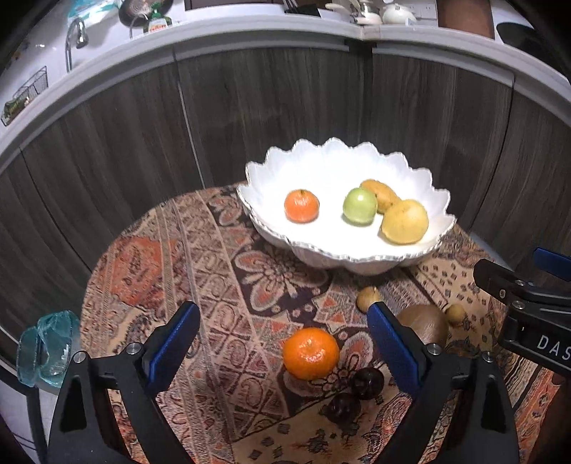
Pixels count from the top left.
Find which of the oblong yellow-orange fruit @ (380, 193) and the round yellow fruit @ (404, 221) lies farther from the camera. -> Looks like the oblong yellow-orange fruit.
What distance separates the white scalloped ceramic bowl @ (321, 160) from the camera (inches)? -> Roughly 14.2 in.
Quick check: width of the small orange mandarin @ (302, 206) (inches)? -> Looks like 1.8 in.
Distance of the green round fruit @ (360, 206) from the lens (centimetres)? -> About 26.1 cm.
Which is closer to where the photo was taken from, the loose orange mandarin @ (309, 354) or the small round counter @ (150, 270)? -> Should be the loose orange mandarin.
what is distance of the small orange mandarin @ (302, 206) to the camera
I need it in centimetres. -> Roughly 27.8 cm from the viewpoint.
